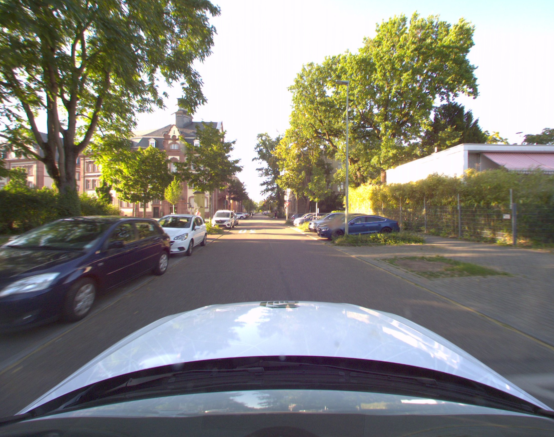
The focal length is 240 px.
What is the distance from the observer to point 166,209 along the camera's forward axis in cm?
5255

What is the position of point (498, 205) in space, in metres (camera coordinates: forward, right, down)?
(10.46, 9.64, -0.57)

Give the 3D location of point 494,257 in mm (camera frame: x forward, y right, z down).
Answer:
(7845, 7049, 1233)

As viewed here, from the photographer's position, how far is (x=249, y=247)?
1076cm

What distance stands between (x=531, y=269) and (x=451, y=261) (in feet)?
5.44

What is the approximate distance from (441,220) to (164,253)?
47.2 ft

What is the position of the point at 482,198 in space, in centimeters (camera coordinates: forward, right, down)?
(1132, 971, -93)

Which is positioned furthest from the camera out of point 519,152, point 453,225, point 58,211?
point 519,152

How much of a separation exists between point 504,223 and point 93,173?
71167mm

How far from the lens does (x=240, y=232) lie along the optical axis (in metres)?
19.1

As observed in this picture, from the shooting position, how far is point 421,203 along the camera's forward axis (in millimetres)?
15216

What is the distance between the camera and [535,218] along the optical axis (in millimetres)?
9899

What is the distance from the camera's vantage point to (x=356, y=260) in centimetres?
802

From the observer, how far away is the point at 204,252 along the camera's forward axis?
9.73 m

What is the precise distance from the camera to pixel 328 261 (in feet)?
24.9

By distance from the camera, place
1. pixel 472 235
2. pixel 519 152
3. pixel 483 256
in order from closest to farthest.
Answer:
pixel 483 256
pixel 472 235
pixel 519 152

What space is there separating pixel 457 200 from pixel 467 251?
503 centimetres

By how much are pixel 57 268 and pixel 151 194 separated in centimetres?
3788

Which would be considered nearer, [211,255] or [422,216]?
[211,255]

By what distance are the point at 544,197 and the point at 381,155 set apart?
16.2 m

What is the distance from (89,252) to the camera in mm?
3812

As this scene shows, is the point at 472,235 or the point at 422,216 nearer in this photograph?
the point at 472,235

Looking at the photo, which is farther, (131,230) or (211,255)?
(211,255)
